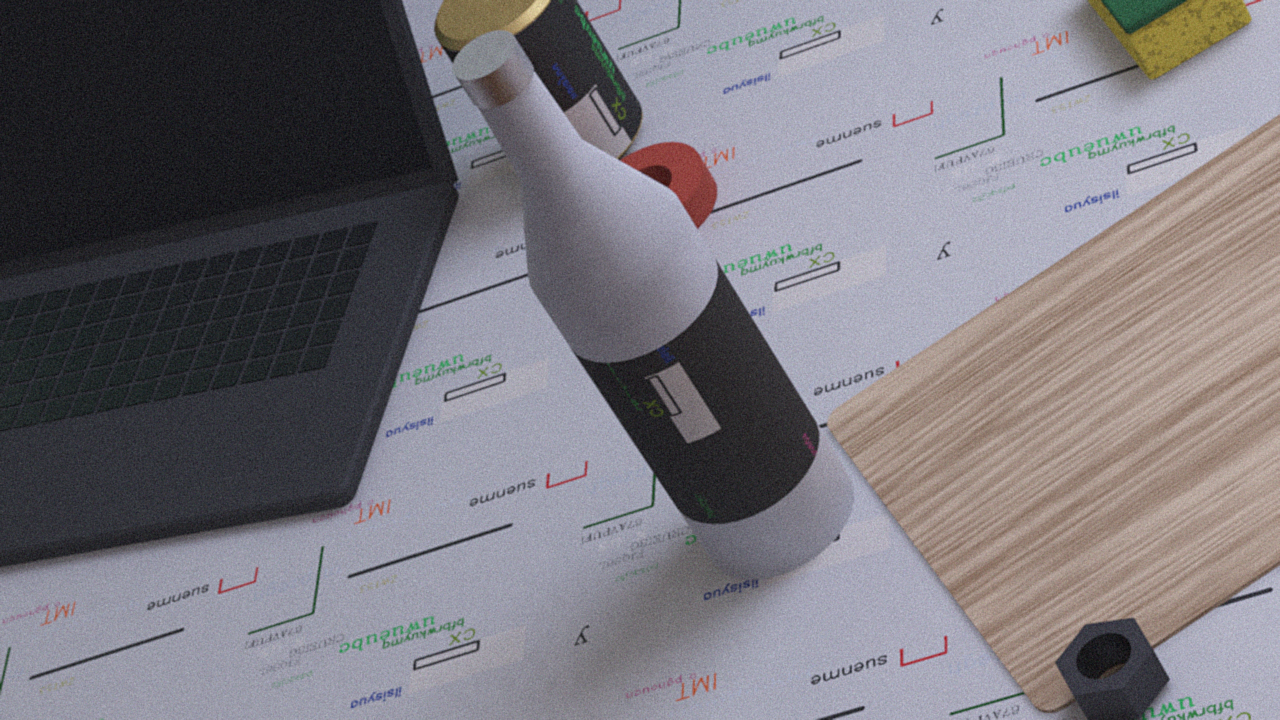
[request] What width must the gripper clear to close on the bottle? I need it in m.
[reply] About 0.07 m.
[request] Which of the nut and the laptop is at the front, depth-wise?
[reply] The nut.
[request] Range to the bottle? I need it in m.
[reply] About 1.64 m.
